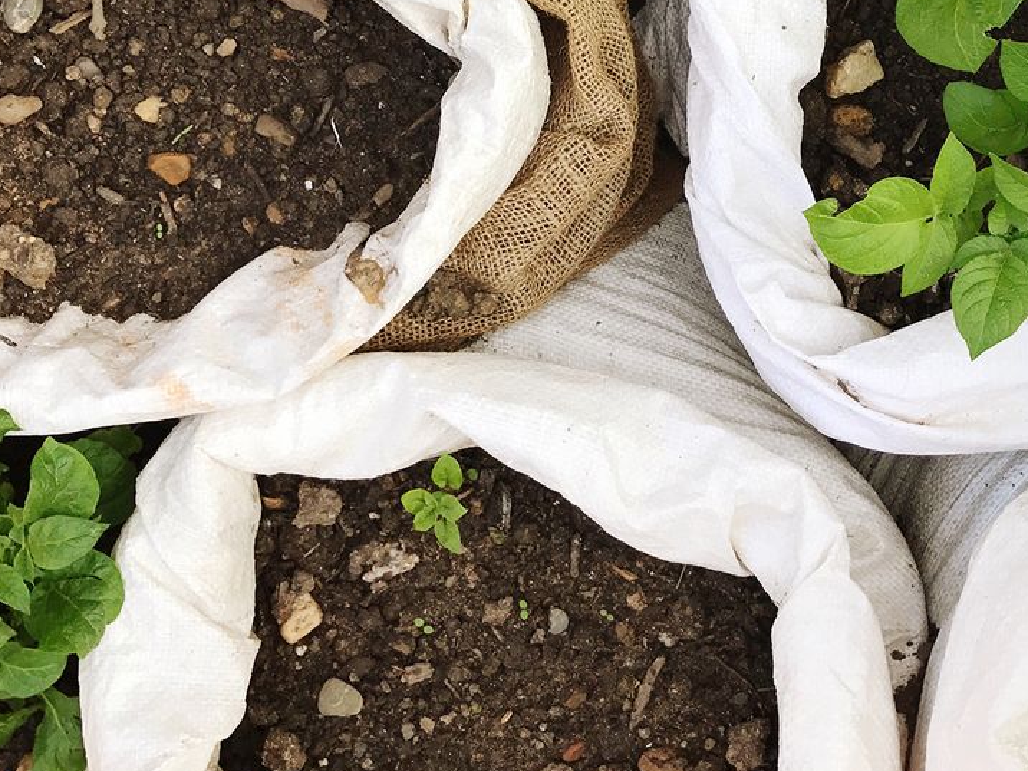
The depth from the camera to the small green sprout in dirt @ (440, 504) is 1158 mm.
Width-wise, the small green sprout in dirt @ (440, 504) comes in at 37 mm.
